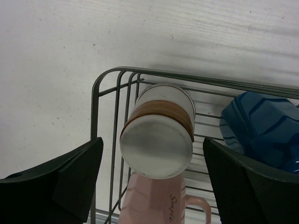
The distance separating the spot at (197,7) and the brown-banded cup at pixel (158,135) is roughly fifteen centimetres.
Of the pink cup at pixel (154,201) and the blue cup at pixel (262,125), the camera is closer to the blue cup.
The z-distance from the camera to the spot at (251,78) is twenty-two centimetres.
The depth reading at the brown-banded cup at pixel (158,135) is fifteen centimetres.
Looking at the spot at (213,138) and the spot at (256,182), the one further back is the spot at (213,138).
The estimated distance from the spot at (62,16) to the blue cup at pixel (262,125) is twenty-five centimetres.
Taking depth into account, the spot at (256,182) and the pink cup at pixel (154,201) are fifteen centimetres apart.
